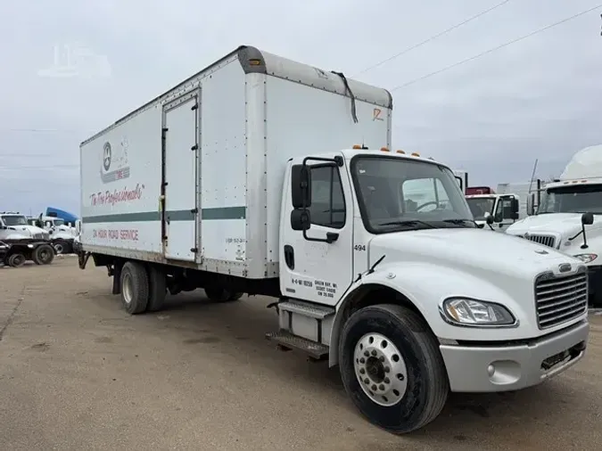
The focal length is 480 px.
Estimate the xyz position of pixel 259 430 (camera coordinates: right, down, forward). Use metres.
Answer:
(-0.34, 1.68, 3.95)

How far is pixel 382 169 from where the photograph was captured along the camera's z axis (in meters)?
4.73

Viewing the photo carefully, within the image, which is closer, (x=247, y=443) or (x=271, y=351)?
(x=247, y=443)

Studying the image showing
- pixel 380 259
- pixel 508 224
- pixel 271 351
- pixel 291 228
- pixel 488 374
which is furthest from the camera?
pixel 508 224

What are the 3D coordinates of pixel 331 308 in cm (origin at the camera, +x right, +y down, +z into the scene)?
(30, 82, 471)

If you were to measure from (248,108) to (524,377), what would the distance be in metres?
3.70

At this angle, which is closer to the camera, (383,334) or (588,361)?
(383,334)

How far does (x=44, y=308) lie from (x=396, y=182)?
8251mm

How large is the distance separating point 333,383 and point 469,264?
222 centimetres

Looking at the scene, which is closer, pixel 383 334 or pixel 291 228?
pixel 383 334

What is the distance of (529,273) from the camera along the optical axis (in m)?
3.50

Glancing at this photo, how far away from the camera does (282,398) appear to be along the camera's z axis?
4656 millimetres

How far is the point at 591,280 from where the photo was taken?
8930 mm

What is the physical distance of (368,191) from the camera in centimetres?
452

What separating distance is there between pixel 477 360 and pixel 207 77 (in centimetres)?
462

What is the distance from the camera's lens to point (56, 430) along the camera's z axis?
399 cm

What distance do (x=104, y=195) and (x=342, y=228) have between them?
6988 millimetres

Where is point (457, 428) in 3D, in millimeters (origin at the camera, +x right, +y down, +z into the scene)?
(1292, 1680, 3982)

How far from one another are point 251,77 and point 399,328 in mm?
3139

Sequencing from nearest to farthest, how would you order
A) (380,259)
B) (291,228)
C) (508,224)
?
(380,259), (291,228), (508,224)

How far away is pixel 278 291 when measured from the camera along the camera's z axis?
5641 millimetres

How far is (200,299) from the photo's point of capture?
1056 cm

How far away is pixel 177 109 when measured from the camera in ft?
22.9
